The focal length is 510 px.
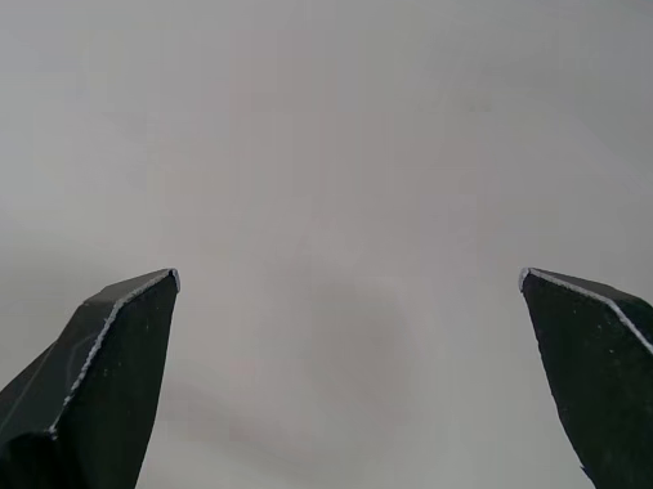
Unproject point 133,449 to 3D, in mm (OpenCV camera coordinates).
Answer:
(-29, 31, 73)

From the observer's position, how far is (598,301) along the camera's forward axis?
7.6 centimetres

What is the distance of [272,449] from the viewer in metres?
0.096

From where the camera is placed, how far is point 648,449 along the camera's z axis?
2.62 inches

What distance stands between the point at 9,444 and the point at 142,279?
0.125ft

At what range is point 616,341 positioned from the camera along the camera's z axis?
2.85 inches

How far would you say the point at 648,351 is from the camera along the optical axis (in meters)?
0.067

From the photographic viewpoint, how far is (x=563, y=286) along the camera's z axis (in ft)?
0.282

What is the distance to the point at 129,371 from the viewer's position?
0.240 ft

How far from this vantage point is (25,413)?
5.7cm

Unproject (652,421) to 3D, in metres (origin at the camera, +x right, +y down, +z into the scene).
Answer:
(0.043, 0.023, 0.066)

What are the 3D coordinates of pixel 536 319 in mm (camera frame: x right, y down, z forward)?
(39, 14, 95)

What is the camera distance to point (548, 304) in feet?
0.296
